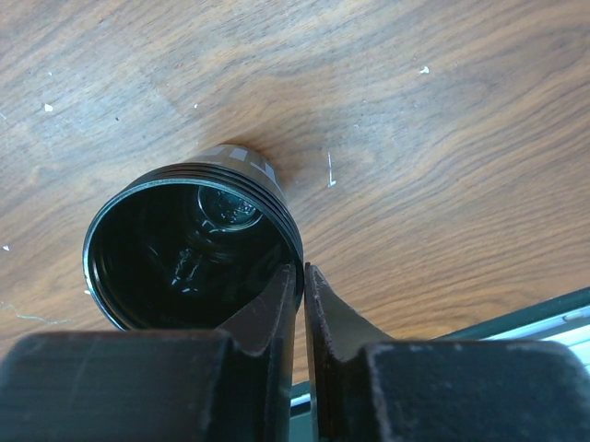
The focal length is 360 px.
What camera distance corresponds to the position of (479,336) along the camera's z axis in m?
0.310

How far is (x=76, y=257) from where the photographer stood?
27.1 cm

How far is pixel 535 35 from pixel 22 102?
0.313 metres

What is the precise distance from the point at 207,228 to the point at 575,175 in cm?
25.0

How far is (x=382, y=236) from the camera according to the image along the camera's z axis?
266mm

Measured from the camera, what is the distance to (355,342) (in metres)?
0.074

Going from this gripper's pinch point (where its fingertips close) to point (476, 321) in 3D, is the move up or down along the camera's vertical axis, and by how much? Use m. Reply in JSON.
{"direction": "down", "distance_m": 0.062}

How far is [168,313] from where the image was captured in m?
0.177

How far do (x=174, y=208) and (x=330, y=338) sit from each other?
148mm

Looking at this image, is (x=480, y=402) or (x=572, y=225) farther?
(x=572, y=225)

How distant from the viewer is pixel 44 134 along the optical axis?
0.232 metres

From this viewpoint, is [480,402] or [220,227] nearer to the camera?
[480,402]

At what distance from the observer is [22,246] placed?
26.7cm

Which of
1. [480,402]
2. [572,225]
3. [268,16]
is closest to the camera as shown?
[480,402]

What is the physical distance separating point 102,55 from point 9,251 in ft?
0.549

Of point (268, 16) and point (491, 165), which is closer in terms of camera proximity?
point (268, 16)

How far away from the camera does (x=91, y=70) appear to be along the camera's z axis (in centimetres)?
21.6

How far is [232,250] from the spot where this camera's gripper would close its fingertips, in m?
0.074

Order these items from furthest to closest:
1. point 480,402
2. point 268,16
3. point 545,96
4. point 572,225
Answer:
point 572,225 → point 545,96 → point 268,16 → point 480,402

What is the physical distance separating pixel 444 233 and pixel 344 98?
123 millimetres

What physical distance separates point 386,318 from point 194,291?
0.565 feet

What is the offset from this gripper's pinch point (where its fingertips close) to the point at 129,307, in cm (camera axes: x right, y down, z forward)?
(-7.8, 1.9, 1.5)

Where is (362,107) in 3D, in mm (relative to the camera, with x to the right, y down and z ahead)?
(38, -75, 226)

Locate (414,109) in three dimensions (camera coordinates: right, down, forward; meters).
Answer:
(0.070, -0.074, 0.227)

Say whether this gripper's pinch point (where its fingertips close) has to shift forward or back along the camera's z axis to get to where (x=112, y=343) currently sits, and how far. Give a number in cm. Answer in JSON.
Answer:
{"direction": "back", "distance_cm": 11.6}

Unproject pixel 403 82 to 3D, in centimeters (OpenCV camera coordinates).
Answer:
(6.2, -8.8, 22.0)

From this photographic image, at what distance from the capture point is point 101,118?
22.7 cm
